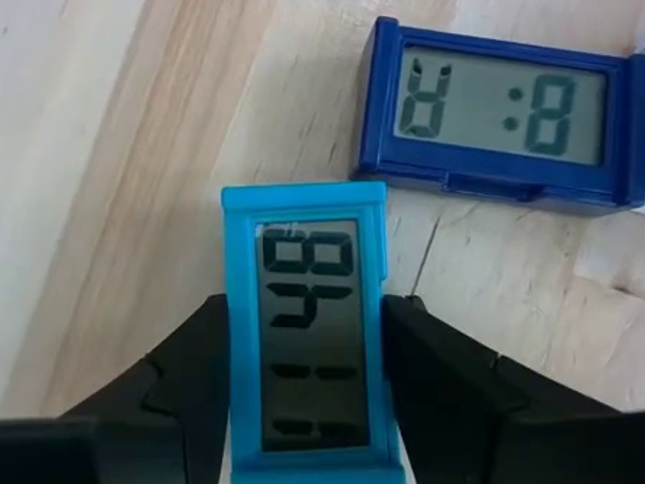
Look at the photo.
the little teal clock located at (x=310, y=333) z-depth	10 centimeters
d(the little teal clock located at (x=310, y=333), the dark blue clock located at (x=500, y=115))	6 centimeters
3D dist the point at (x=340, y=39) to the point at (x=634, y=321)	10 centimeters
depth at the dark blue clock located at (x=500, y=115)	11 centimeters
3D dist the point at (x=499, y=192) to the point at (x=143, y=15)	10 centimeters
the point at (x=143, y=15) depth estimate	12 centimeters
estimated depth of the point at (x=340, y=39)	12 centimeters
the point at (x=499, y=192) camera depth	11 centimeters
